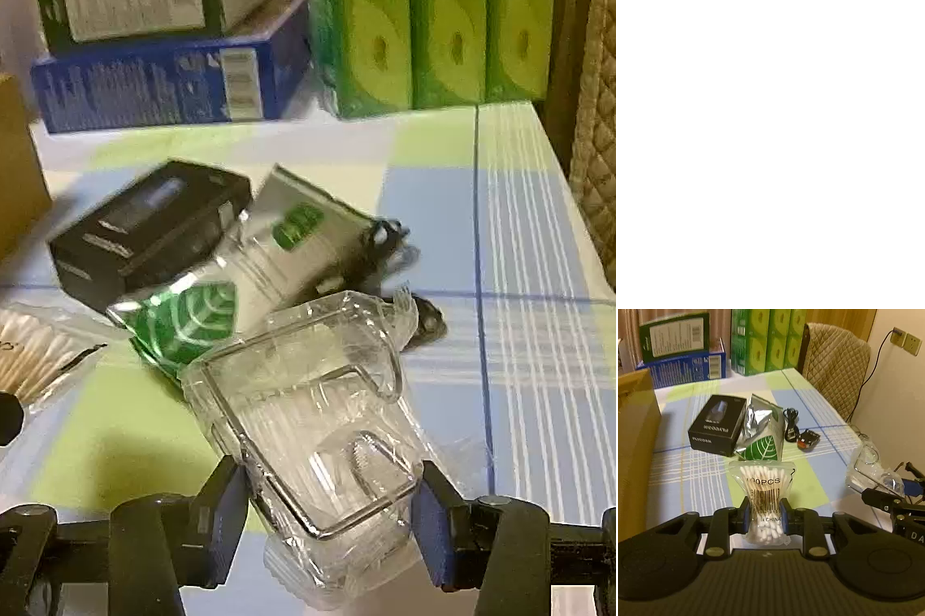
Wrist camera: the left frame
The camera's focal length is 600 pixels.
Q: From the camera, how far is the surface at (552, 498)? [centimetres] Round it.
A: The surface at (552, 498) sits 25 cm from the camera.
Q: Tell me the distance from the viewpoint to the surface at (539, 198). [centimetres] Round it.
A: The distance from the camera to the surface at (539, 198) is 45 cm.
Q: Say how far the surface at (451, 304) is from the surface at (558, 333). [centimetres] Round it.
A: The surface at (558, 333) lies at a distance from the surface at (451, 304) of about 7 cm.
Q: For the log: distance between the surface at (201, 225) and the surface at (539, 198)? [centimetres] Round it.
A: Going straight from the surface at (201, 225) to the surface at (539, 198) covers 26 cm.
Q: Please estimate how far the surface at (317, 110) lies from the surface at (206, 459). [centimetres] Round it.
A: The segment joining the surface at (317, 110) and the surface at (206, 459) has a length of 44 cm.
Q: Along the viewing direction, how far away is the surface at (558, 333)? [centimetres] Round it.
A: From where the picture was taken, the surface at (558, 333) is about 34 cm away.
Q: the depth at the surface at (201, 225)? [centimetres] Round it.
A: The camera is separated from the surface at (201, 225) by 39 cm.
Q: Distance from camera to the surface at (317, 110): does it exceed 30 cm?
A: yep
